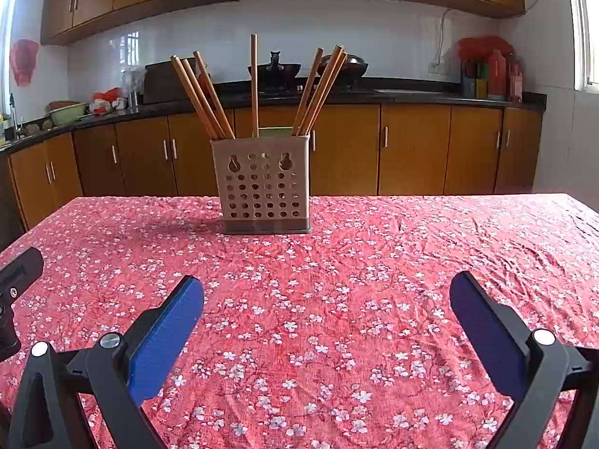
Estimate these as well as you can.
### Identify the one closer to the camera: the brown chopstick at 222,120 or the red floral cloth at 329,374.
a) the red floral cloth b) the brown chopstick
a

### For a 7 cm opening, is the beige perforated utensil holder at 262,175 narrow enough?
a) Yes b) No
b

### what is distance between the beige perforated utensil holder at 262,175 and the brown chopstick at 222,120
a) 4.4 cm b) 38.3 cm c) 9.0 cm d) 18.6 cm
c

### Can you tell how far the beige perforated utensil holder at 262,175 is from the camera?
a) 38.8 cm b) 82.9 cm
a

